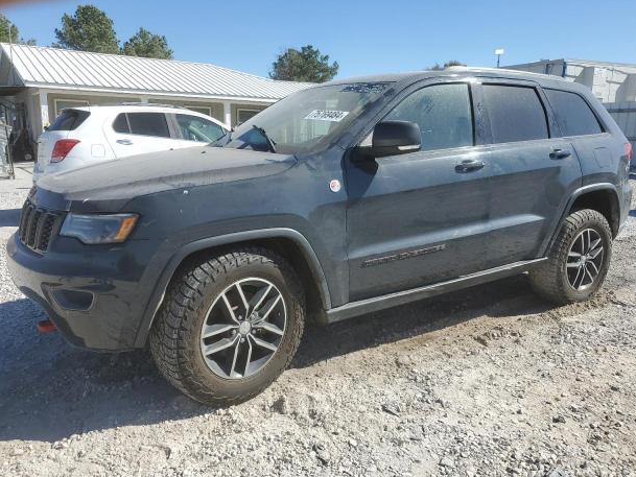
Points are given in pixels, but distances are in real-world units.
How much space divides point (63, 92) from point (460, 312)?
62.7ft

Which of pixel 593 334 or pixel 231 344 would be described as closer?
pixel 231 344

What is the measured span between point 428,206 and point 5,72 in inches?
1037

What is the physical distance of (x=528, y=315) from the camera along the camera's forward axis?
4.36 metres

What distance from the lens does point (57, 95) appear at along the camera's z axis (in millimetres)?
20239

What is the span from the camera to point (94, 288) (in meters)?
2.55

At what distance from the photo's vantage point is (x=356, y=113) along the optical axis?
3353 millimetres

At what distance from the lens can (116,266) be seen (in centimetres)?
254

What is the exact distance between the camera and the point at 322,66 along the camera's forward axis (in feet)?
211

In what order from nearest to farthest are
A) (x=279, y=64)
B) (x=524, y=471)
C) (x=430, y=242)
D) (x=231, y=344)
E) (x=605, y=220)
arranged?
(x=524, y=471) < (x=231, y=344) < (x=430, y=242) < (x=605, y=220) < (x=279, y=64)

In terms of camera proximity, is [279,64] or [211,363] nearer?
[211,363]

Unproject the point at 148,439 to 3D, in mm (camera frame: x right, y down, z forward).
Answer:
(-852, 1015, 2688)

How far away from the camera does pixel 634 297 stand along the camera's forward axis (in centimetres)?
473

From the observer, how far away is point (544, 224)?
4.11 metres

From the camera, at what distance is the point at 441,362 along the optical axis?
11.5 ft

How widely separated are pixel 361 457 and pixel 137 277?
137cm

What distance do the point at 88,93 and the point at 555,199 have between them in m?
19.3

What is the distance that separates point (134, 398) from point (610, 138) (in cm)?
427

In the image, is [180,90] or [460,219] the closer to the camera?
[460,219]

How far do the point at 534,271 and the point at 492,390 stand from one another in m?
1.58

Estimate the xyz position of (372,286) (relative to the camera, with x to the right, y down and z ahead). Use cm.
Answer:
(33, 30, 330)

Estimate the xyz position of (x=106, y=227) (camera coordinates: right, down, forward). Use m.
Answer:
(-1.02, -0.05, 2.56)

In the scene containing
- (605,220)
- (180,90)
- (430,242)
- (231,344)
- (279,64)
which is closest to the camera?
(231,344)
